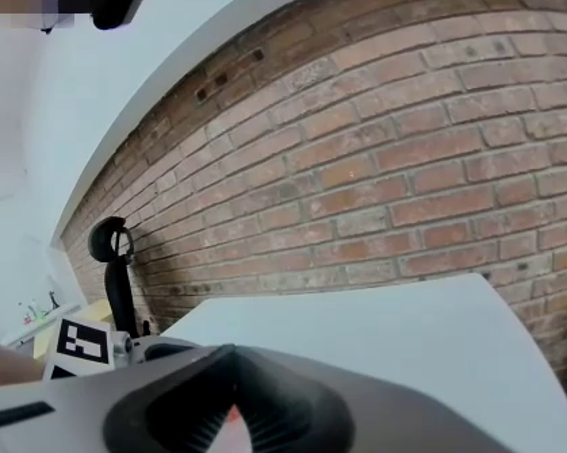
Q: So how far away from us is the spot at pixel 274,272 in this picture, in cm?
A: Depth: 55.2 centimeters.
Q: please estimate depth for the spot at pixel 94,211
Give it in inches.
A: It's roughly 34.1 inches from the lens.
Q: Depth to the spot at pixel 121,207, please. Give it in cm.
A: I'd estimate 74.9 centimeters.
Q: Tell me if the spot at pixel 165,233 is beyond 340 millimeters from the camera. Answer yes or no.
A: yes
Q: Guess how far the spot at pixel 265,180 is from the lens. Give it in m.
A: Approximately 0.503 meters.
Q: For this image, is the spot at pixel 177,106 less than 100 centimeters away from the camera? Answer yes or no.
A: yes
